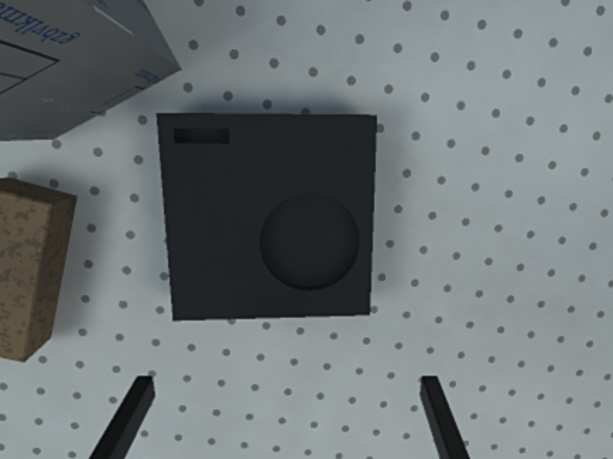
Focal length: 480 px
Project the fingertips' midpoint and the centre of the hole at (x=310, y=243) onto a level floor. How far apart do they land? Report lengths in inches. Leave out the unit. 1.6
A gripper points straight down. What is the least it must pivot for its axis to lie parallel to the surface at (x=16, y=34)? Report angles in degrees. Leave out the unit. 0
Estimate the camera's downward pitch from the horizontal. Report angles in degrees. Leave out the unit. 78
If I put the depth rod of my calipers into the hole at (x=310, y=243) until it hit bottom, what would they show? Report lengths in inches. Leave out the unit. 0.2
